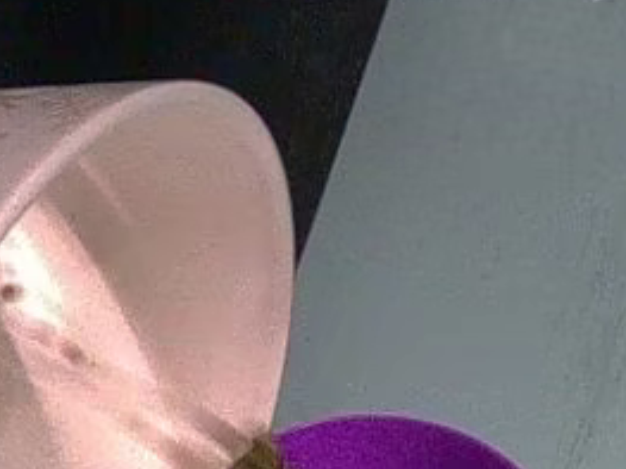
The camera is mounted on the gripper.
Point (x=22, y=460) has a depth from the camera of 0.221 m.
Point (x=501, y=329) sits deeper in the scene than point (x=224, y=20), by 0.391 m.
The depth of point (x=10, y=405) is 0.225 m.
Of point (x=255, y=98) and point (x=546, y=55), the more distant from the viewpoint is point (x=546, y=55).
Point (x=603, y=41) is at a depth of 0.773 m.
Straight-line distance, point (x=10, y=405) to point (x=255, y=98): 0.181 m.
Between point (x=501, y=329) and point (x=22, y=460), the distance is 0.546 m.
